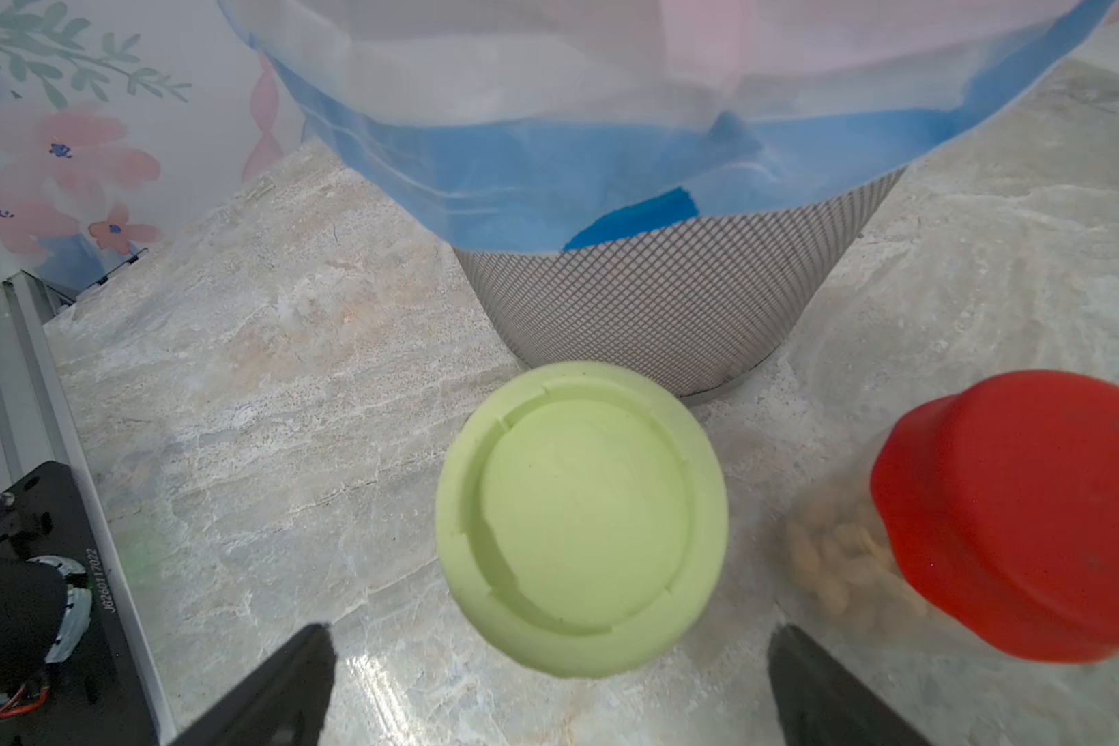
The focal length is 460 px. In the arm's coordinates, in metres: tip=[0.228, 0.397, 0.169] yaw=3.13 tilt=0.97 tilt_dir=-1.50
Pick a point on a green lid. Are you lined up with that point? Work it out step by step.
Green lid: at (583, 491)
Spot straight below the gripper: (570, 650)
Offset right in the image ≈ 0.004 m
Offset up in the image ≈ 0.037 m
Image right, in the arm's axes = (cos(yaw), sin(yaw)) = (cos(3.13), sin(3.13)) = (-1.000, 0.012)
Image up, in the arm's axes = (-sin(yaw), cos(yaw)) = (-0.012, -1.000)
Move = offset right * image right + offset up * image up = 0.004 * (-1.000, 0.012) + 0.037 * (-0.012, -1.000) = (-0.004, -0.037) m
Goal = tip + move = (0.228, 0.397) + (-0.004, -0.037) = (0.224, 0.360) m
Length of the move = sqrt((-0.004)^2 + (-0.037)^2) = 0.037 m
Lined up (within 0.02 m)? 0.037 >= 0.02, so no
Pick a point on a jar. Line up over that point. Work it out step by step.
Jar: at (1029, 525)
Spot straight below the gripper: (570, 650)
Offset right in the image ≈ 0.116 m
Offset up in the image ≈ 0.026 m
Image right, in the arm's axes = (cos(yaw), sin(yaw)) = (cos(3.13), sin(3.13)) = (-1.000, 0.012)
Image up, in the arm's axes = (-sin(yaw), cos(yaw)) = (-0.012, -1.000)
Move = offset right * image right + offset up * image up = 0.116 * (-1.000, 0.012) + 0.026 * (-0.012, -1.000) = (-0.116, -0.025) m
Goal = tip + move = (0.228, 0.397) + (-0.116, -0.025) = (0.112, 0.372) m
Length of the move = sqrt((-0.116)^2 + (-0.025)^2) = 0.119 m
Lined up to begin with (within 0.02 m)? 0.119 >= 0.02, so no
